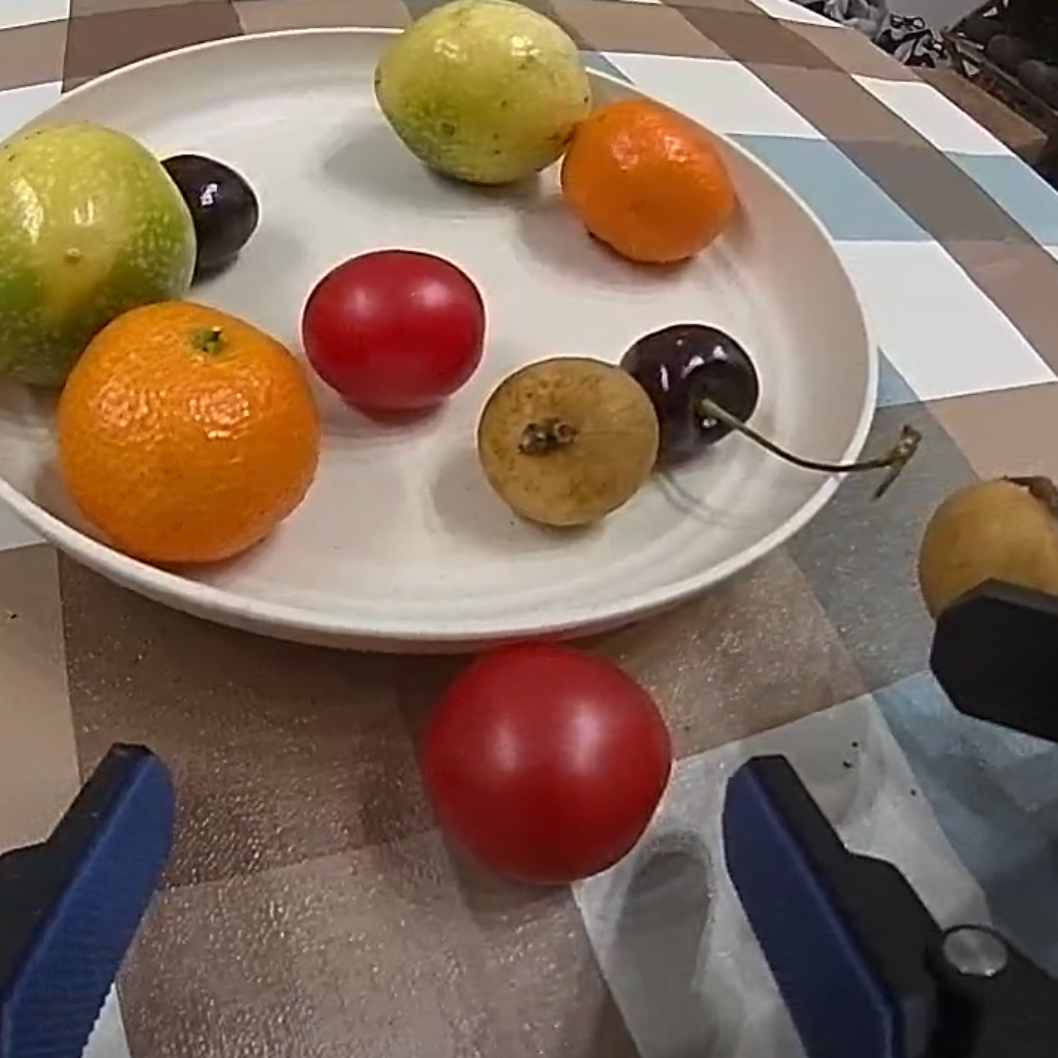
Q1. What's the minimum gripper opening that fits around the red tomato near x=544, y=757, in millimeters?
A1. I'd say 36 millimeters.

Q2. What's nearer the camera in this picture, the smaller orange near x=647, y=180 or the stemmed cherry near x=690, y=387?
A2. It looks like the stemmed cherry is nearer.

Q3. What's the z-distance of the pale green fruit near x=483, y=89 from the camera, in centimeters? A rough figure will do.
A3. That's 24 centimeters.

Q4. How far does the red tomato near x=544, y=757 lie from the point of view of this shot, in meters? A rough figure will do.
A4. 0.13 meters, roughly.

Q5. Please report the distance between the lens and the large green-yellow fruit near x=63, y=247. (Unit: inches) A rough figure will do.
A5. The large green-yellow fruit near x=63, y=247 sits about 6 inches away.

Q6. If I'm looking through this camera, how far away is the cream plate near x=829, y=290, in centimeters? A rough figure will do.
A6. Looks like 22 centimeters.

